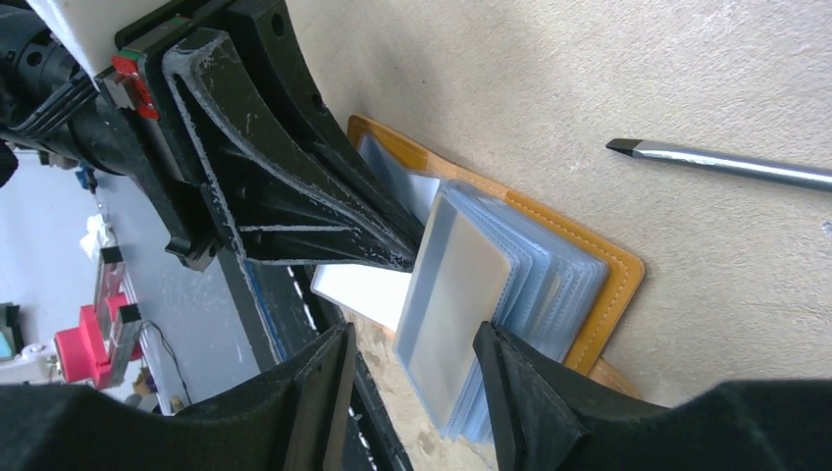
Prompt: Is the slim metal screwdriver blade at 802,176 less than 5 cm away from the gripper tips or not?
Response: No

